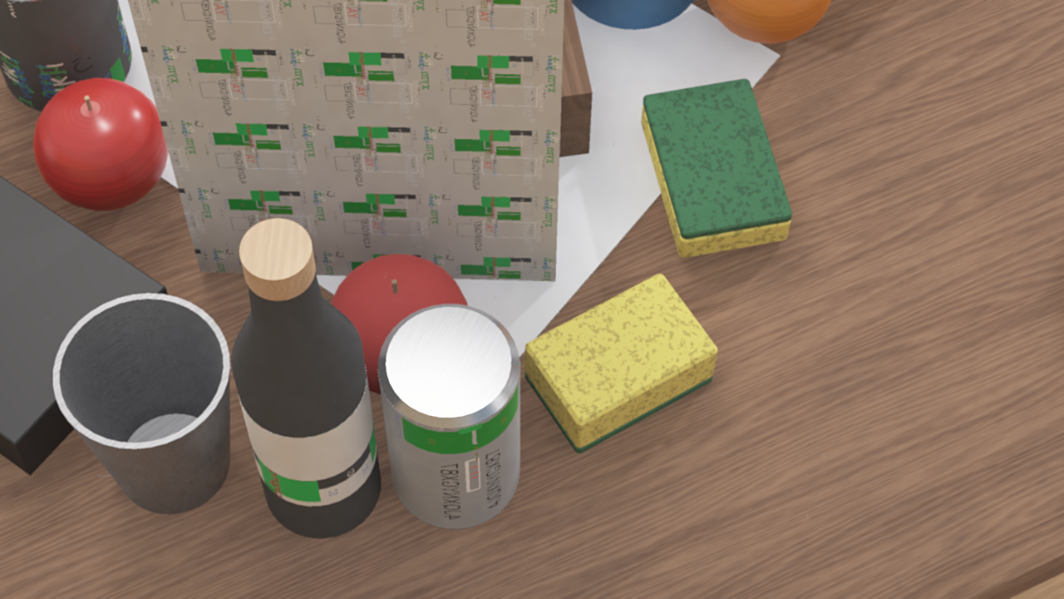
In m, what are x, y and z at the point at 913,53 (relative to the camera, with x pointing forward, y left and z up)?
(1.172, -0.223, 0.144)

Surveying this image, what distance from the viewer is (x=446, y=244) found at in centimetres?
106.0

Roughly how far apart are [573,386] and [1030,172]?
305 mm

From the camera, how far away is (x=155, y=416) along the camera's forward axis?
3.427ft

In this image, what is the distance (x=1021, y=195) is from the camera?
44.21 inches

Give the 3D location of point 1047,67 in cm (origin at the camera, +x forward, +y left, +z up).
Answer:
(116.8, -30.1, 13.5)

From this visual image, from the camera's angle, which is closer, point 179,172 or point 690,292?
point 179,172

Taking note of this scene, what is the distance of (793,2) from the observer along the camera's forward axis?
3.683 ft

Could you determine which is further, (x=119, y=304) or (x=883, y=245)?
(x=883, y=245)

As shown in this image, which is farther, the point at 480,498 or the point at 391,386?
the point at 480,498

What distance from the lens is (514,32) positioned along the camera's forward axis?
0.902 meters

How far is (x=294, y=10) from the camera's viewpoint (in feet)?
2.929

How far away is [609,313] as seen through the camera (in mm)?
1043

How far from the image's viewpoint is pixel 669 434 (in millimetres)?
1047

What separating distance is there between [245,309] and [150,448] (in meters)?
0.167

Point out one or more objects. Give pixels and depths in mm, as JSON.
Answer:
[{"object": "bottle", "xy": [303, 389], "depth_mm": 888}, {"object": "can", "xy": [451, 414], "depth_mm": 915}]

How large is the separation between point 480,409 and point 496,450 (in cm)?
4.4

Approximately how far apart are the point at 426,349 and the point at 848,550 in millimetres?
247
